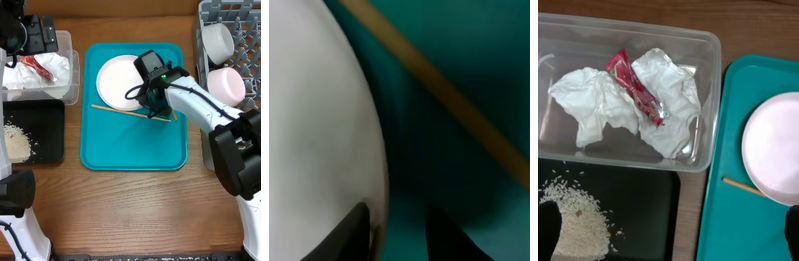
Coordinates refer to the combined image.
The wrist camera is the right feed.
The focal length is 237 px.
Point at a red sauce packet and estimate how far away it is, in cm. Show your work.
Pixel: (634, 83)
Opposite edges: (614, 57), (658, 125)
Span in the image = √((658 - 614)² + (125 - 57)²) = 81 px
True span ≈ 12.7 cm
Distance from the camera = focal length · true span / span in the image = 237 · 12.7 / 81 = 37.2 cm
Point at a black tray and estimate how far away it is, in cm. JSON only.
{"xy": [652, 196], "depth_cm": 39.2}
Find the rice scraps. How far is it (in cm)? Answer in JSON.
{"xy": [575, 217], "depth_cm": 38.4}
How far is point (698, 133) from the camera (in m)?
0.397
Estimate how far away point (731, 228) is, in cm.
39.1
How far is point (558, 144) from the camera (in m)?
0.395
